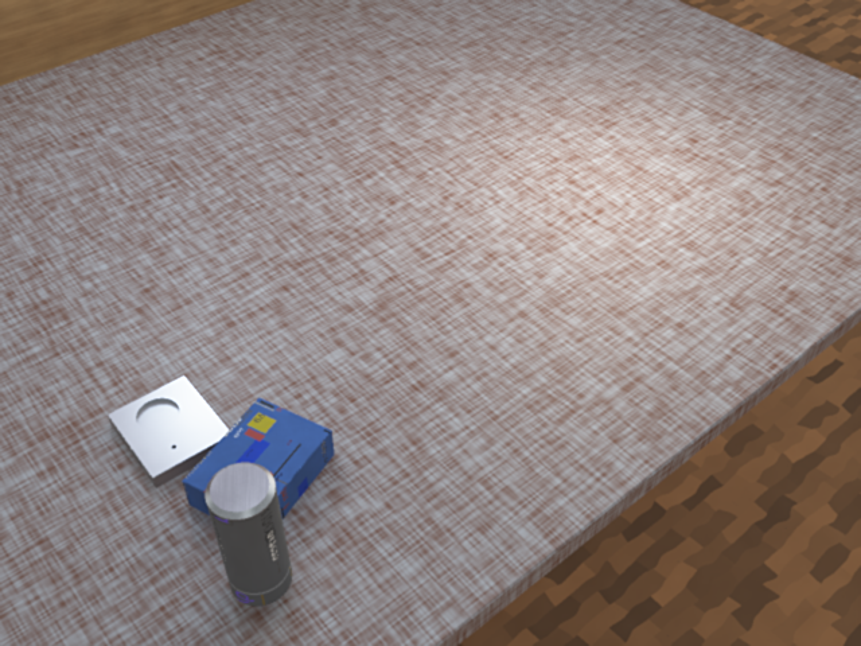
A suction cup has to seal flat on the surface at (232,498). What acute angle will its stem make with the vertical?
about 0°
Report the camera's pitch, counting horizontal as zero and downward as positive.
about 44°
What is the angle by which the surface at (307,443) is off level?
about 0°
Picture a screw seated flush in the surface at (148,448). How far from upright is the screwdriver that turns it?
about 0°
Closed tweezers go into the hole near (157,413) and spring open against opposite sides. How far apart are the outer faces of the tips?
about 42 millimetres
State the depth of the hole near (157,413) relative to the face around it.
about 5 millimetres
